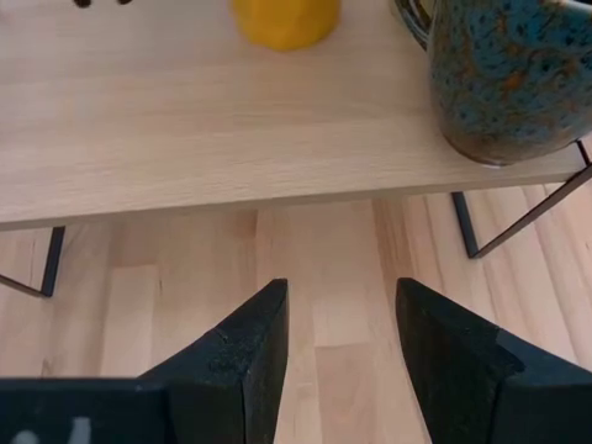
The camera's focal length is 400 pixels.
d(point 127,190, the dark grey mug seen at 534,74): 20.7 cm
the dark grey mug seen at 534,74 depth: 14.6 cm
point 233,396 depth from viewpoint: 5.4 cm
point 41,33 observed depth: 29.1 cm
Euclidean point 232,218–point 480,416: 33.5 cm
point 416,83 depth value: 25.2 cm
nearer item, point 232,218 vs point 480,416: point 480,416
